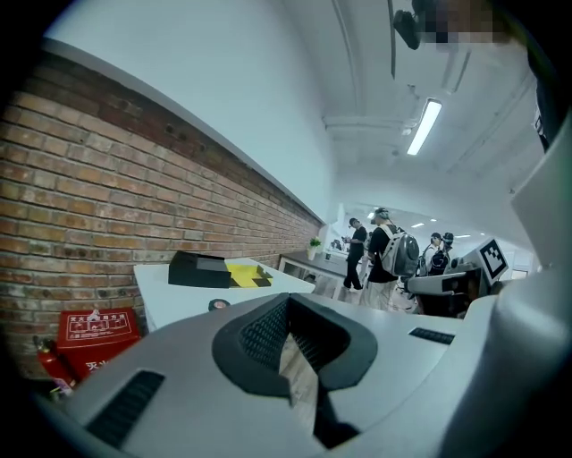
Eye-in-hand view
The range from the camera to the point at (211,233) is 747 millimeters.
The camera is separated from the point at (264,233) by 1238 millimeters.
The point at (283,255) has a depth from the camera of 1586 millimeters.
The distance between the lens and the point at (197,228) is 663 millimeters.
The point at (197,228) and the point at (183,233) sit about 85 millimeters from each other.
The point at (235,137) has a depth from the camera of 590 millimeters.
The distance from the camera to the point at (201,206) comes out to 656 millimeters.
